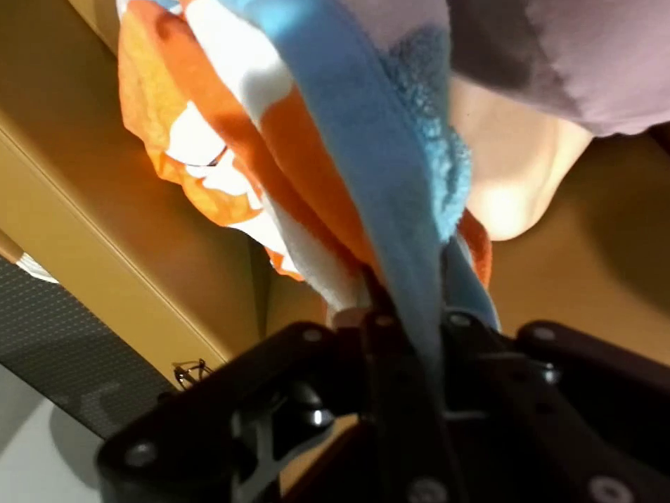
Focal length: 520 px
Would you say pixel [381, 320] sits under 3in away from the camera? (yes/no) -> no
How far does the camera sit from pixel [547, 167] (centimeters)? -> 58.1cm
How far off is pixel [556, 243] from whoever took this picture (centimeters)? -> 63.9cm
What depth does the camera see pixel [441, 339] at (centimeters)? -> 12.6cm
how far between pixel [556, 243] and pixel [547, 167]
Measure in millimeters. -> 106mm
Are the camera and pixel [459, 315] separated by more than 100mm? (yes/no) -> yes
